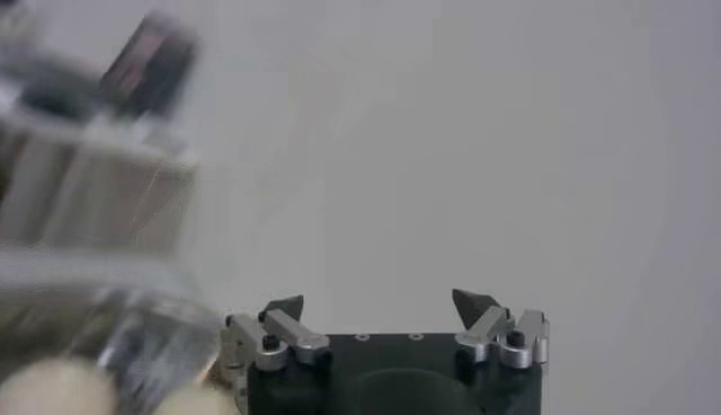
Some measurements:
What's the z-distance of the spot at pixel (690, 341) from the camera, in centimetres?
approximately 33.3 cm
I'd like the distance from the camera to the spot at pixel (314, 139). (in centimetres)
approximately 66.0 cm
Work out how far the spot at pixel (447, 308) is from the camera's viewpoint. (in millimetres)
approximately 474 mm
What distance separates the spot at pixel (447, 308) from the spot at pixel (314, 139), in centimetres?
approximately 36.9 cm
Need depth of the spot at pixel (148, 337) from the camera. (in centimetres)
approximately 34.9 cm
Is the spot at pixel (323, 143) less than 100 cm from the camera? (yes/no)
yes
